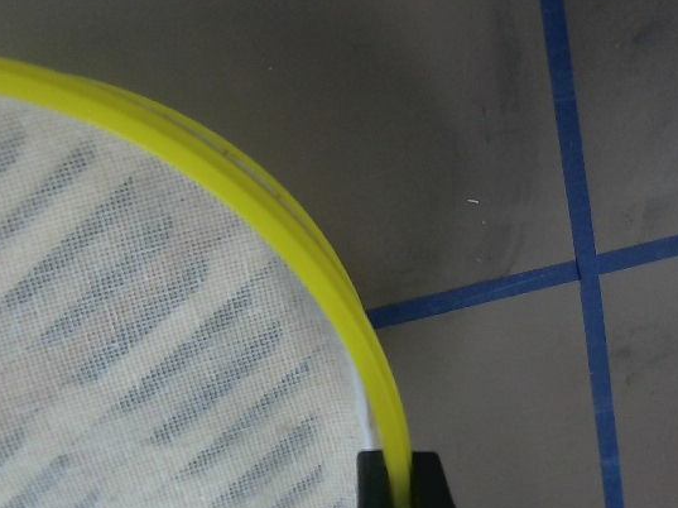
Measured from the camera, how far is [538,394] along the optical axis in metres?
0.28

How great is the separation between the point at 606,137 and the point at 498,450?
155 mm

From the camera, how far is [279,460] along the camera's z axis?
17.7 cm

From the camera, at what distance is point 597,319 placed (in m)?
0.27

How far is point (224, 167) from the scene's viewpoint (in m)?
0.13

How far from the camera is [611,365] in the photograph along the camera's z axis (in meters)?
0.28

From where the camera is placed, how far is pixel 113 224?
0.16m

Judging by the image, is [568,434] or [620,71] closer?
[620,71]

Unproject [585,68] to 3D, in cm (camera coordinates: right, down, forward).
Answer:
(10.5, -7.9, 24.8)

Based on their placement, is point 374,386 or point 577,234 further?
point 577,234

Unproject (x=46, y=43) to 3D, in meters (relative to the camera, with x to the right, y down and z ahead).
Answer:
(-0.114, -0.082, 0.231)

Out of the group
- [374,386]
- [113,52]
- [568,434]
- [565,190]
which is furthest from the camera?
[568,434]

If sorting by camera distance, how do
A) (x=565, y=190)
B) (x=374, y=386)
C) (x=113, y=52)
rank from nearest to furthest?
(x=374, y=386)
(x=113, y=52)
(x=565, y=190)

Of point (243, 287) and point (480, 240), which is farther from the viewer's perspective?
point (480, 240)

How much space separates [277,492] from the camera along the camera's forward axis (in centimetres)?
17.9

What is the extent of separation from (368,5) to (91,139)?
0.13m

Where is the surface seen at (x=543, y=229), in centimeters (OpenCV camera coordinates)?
(9.2, -1.1, 26.0)

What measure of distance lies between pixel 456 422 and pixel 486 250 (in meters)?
0.08

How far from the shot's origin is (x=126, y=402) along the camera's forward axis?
0.17m

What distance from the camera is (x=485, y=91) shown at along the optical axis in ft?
0.81

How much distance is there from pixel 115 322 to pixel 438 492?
100mm

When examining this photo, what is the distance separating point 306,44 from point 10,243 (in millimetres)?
135

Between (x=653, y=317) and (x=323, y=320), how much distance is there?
0.19 meters
